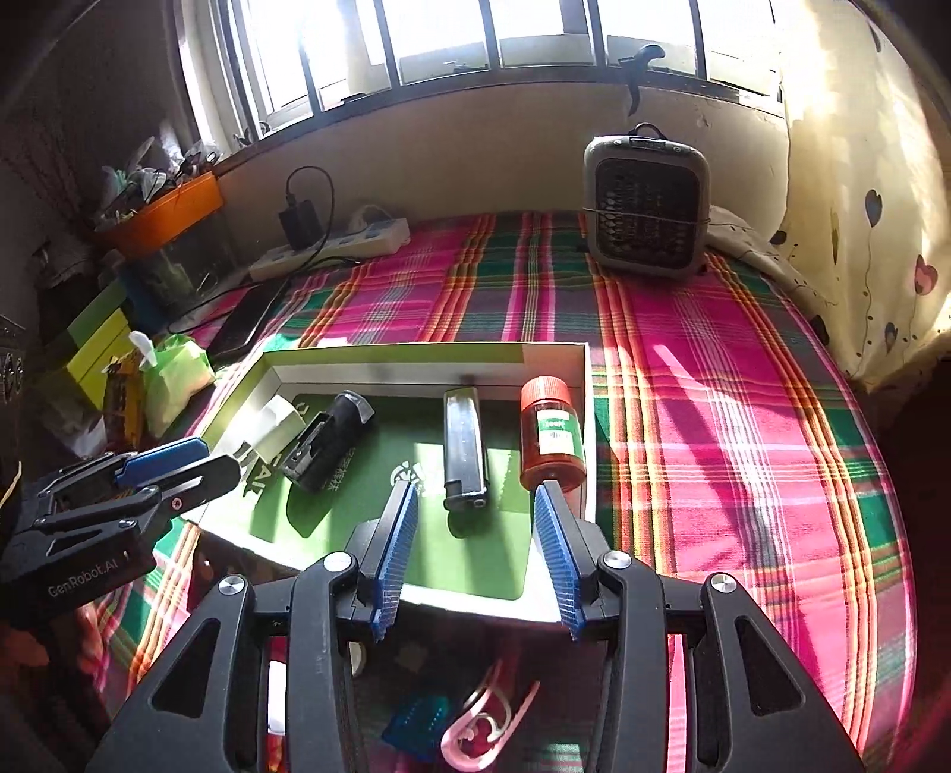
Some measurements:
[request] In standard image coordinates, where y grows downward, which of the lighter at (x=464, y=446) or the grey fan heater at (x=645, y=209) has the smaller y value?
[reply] The grey fan heater
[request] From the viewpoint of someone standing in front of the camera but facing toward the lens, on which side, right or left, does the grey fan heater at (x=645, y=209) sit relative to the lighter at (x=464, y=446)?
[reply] Left
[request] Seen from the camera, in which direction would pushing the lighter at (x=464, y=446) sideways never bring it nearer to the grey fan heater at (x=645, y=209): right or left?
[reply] Left
